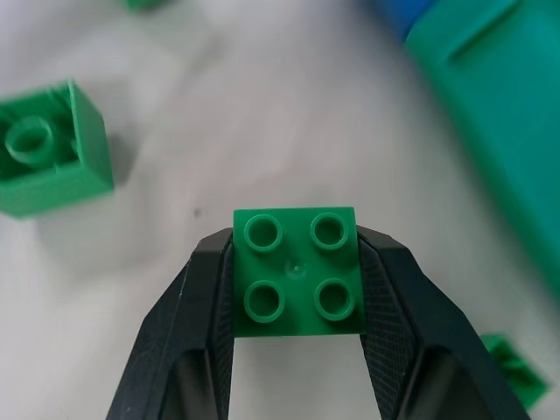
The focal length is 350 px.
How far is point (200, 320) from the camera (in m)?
0.062
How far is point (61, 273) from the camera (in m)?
0.119
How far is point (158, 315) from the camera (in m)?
0.064
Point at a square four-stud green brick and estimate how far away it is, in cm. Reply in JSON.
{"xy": [299, 272], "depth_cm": 8.5}
